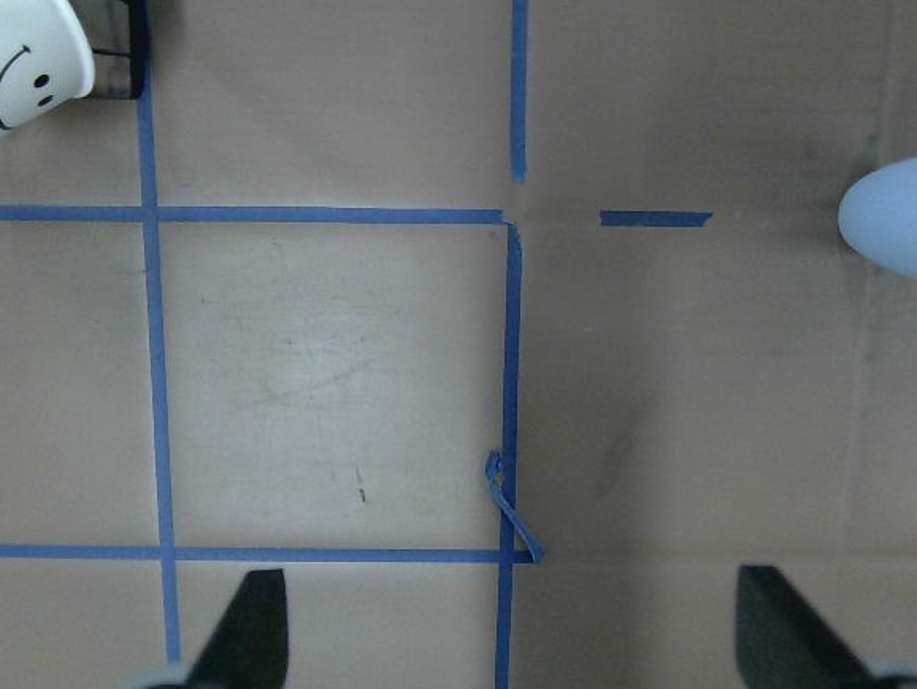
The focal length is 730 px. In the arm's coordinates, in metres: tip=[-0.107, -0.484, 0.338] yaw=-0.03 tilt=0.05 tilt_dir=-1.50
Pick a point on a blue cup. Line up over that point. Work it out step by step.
Blue cup: pixel (900, 213)
Going straight down, the gripper lands at: (474, 320)
Gap right in the picture ≈ 0.229 m
Gap up in the picture ≈ 0.072 m
Picture right, in the arm's axes = (cos(yaw), sin(yaw)) = (cos(-0.03), sin(-0.03)) = (1.000, -0.030)
Picture up, in the arm's axes = (-sin(yaw), cos(yaw)) = (0.030, 1.000)
Move = gap right × picture right + gap up × picture up = 0.229 × (1.000, -0.030) + 0.072 × (0.030, 1.000) = (0.231, 0.065) m
New position = tip + move = (-0.107, -0.484) + (0.231, 0.065) = (0.124, -0.419) m
Length of the move = √(0.231² + 0.065²) = 0.240 m
Already lined up (within 0.02 m)? 0.240 ≥ 0.02, so no
